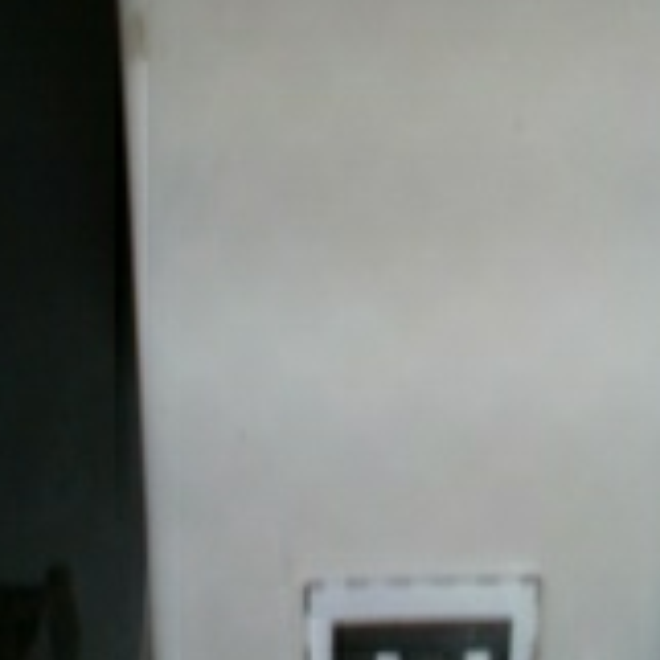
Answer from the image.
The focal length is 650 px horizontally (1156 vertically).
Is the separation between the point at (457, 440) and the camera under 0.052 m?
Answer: No.
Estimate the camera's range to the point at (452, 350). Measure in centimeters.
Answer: About 6.4 cm from the camera.
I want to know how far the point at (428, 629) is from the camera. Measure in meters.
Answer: 0.070 m or so.
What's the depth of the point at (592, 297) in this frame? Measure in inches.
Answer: 2.5 in or so.
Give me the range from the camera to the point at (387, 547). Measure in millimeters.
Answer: The depth is 68 mm.
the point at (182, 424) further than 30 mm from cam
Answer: Yes.
